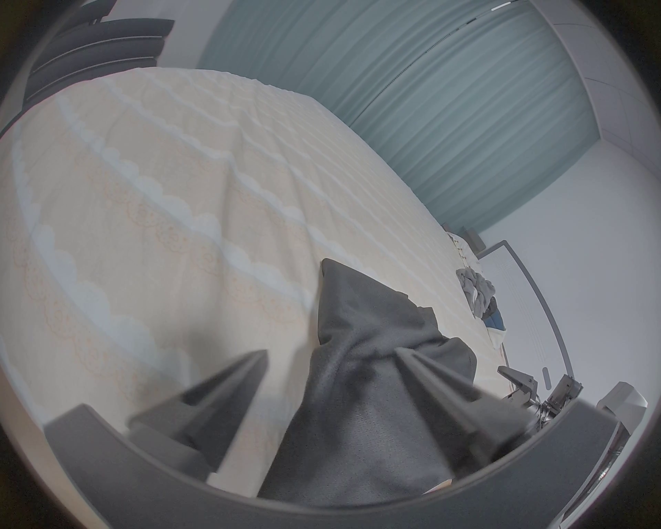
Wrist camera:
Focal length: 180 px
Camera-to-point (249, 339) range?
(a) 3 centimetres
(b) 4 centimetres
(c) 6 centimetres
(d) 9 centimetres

d

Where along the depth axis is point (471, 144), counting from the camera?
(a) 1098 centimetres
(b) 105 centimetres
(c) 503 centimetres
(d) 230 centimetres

b

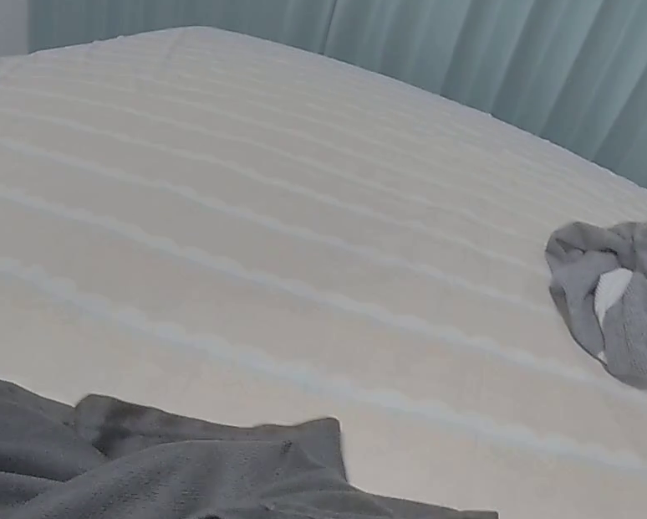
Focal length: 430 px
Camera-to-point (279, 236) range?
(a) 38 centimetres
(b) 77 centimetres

a

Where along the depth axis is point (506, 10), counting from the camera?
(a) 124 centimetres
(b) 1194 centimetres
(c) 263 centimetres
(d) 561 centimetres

a

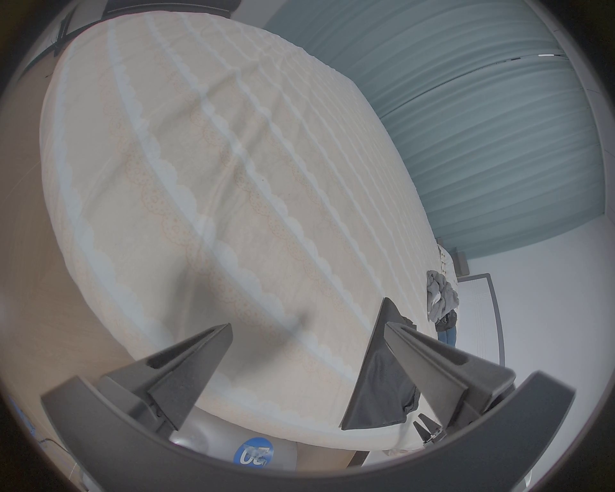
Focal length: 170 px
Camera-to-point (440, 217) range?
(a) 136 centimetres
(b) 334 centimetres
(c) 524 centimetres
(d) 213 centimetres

a

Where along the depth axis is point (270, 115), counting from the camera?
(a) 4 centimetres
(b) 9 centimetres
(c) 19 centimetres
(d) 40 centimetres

c

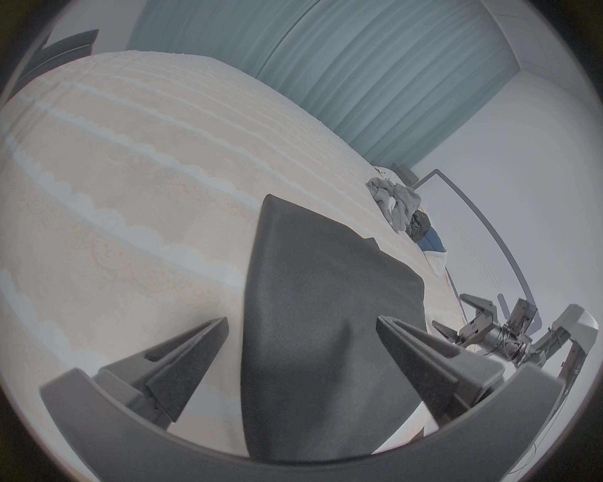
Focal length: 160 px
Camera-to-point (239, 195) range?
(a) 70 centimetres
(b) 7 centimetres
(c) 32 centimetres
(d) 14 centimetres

d

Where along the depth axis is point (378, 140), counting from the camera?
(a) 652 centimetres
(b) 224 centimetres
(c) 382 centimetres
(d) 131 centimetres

d

